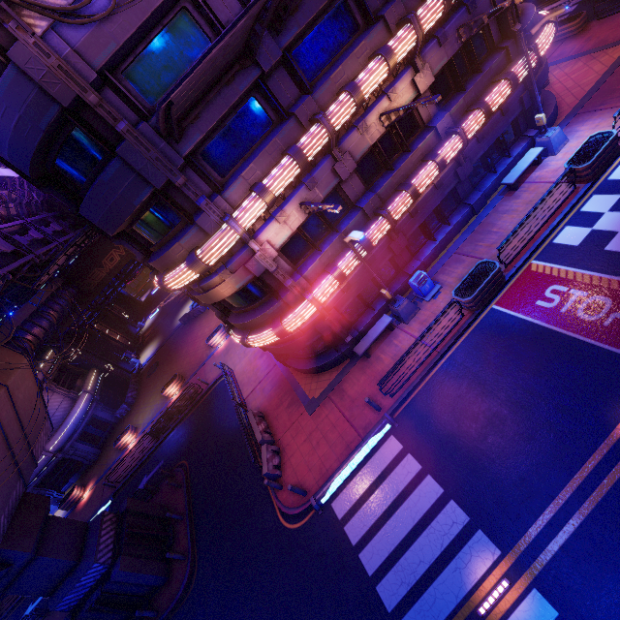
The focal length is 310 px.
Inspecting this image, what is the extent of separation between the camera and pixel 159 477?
873 inches

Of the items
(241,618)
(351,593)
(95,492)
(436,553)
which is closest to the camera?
(436,553)

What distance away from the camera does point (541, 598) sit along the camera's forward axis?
774 cm

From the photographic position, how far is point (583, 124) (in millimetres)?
15820

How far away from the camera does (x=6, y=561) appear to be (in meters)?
12.6

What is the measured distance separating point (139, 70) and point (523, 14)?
1789 cm

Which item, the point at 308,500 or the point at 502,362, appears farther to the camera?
the point at 308,500

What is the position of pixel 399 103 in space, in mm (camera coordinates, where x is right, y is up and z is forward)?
(3785, 8736, 13094)

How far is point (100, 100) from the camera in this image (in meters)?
9.16

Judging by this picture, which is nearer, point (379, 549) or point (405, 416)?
point (379, 549)

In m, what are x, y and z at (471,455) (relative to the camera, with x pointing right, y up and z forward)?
(5.48, -4.95, 10.53)

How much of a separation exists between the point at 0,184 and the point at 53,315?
32.4 ft

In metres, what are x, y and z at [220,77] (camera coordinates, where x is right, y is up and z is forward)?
(-2.94, 7.60, 10.16)

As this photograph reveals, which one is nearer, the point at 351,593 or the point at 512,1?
the point at 351,593

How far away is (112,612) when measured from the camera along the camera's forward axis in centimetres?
1503

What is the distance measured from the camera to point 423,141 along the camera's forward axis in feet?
46.5

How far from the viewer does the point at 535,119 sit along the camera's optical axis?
1533 cm

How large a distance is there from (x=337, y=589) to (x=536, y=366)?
1039cm

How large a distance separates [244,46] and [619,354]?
15.2 metres

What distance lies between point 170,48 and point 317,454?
16.5 m

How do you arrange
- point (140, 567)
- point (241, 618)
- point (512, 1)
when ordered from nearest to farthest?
point (241, 618), point (512, 1), point (140, 567)

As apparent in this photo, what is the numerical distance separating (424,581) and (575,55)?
29.5 m

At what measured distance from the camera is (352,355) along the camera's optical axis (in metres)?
16.5
